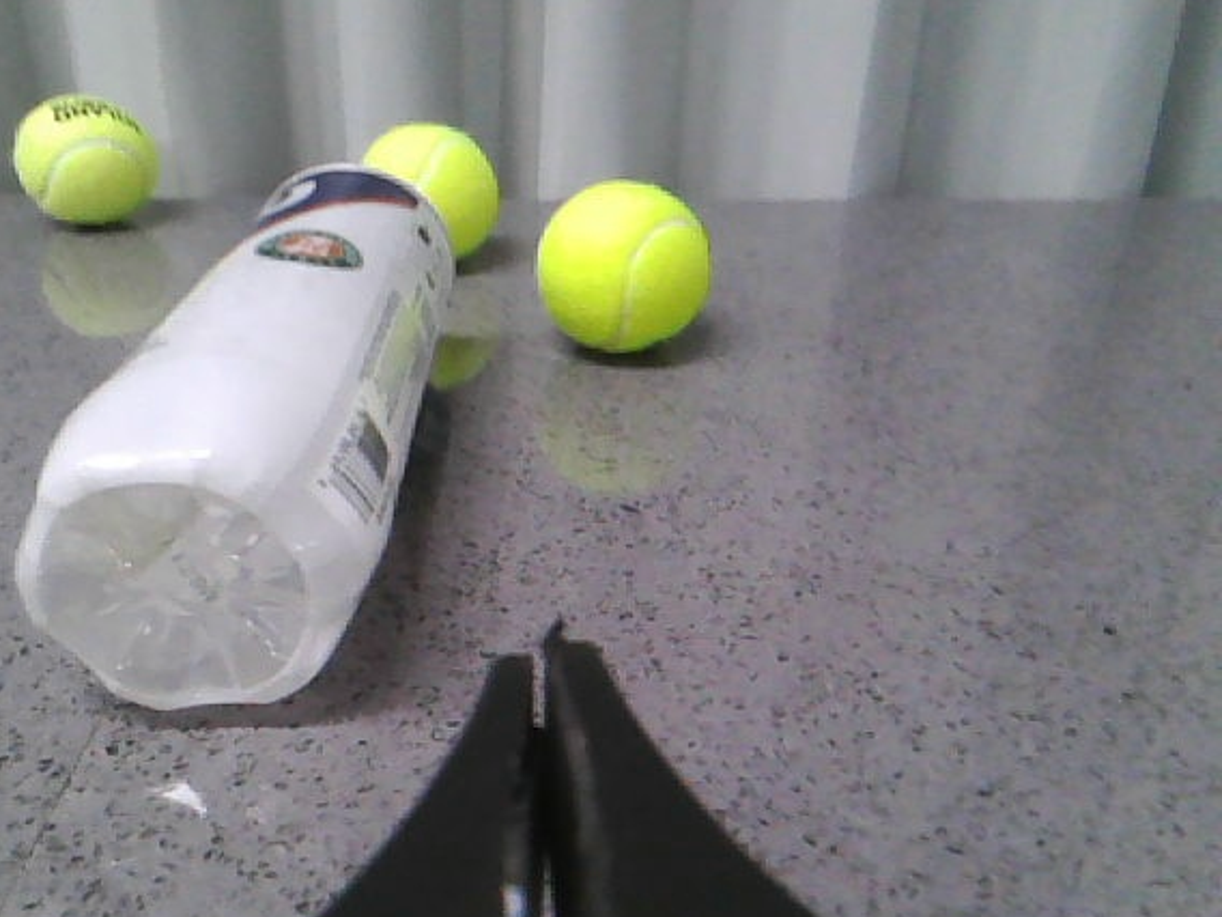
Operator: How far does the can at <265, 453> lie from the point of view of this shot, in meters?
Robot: 0.211 m
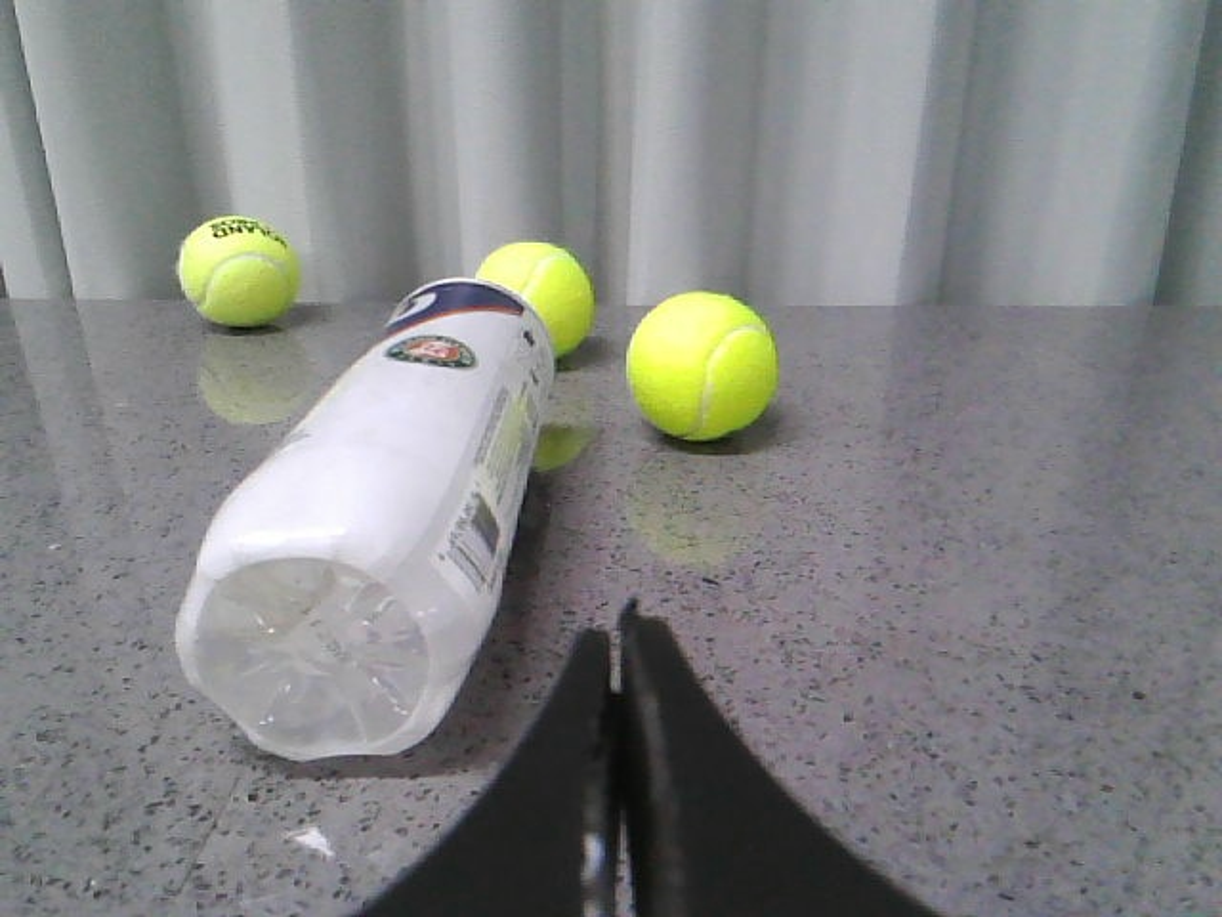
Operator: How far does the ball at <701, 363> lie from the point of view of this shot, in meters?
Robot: 0.391 m
